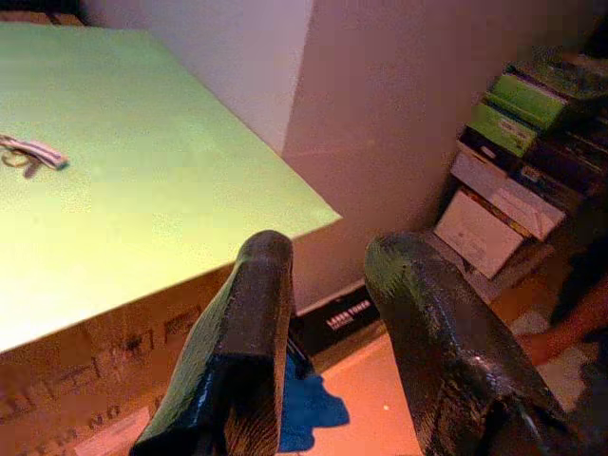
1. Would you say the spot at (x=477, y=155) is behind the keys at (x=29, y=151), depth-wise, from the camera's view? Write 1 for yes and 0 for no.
1
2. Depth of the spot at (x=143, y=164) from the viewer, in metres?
The spot at (x=143, y=164) lies at roughly 0.423 metres from the camera.
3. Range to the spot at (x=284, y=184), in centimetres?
The range from the camera to the spot at (x=284, y=184) is 45.8 centimetres.
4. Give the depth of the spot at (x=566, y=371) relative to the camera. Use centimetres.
The depth of the spot at (x=566, y=371) is 95.0 centimetres.
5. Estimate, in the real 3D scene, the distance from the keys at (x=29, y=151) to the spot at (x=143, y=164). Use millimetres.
Between the keys at (x=29, y=151) and the spot at (x=143, y=164), the distance is 106 millimetres.
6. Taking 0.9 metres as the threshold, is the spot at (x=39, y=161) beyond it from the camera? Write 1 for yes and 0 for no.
0
